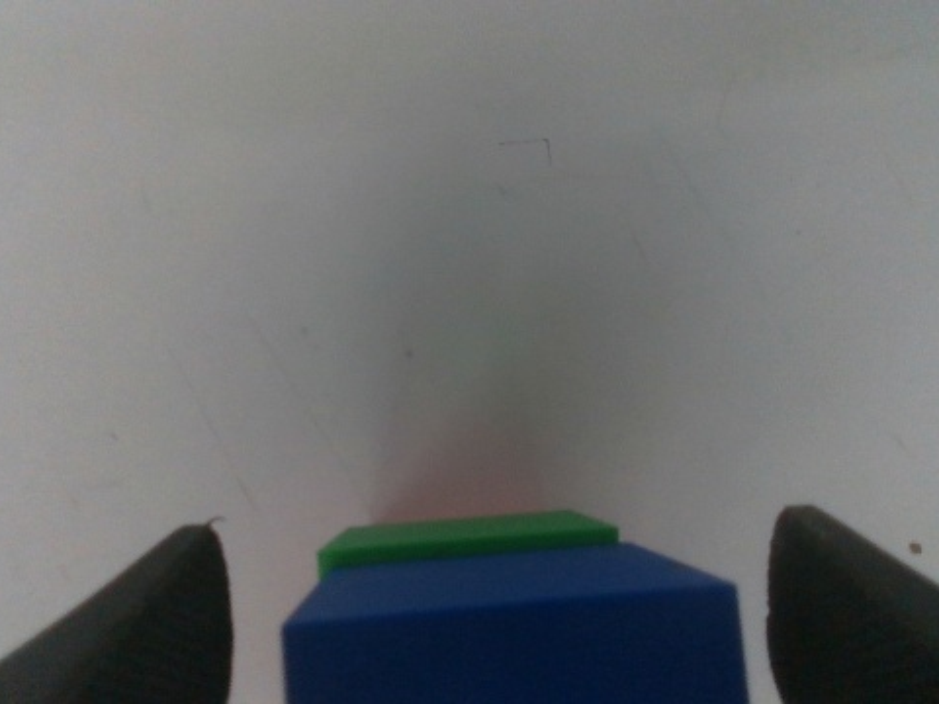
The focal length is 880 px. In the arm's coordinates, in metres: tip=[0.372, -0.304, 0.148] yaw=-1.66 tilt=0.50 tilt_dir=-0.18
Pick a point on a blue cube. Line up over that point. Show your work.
Blue cube: pixel (513, 630)
Where the gripper would land: (480, 519)
Gap right in the picture ~ 0.001 m
Gap up in the picture ~ -0.011 m
Picture right, in the arm's axes = (cos(yaw), sin(yaw)) = (cos(-1.66), sin(-1.66)) = (-0.089, -0.996)
Picture up, in the arm's axes = (-sin(yaw), cos(yaw)) = (0.996, -0.089)
Move = gap right * picture right + gap up * picture up = 0.001 * (-0.089, -0.996) + (-0.011) * (0.996, -0.089) = (-0.011, 0.000) m
Target = tip + move = (0.372, -0.304) + (-0.011, 0.000) = (0.361, -0.304) m
Length of the move = sqrt((-0.011)**2 + 0.000**2) = 0.011 m
Lined up before the move (within 0.02 m)? 0.011 < 0.02, so yes
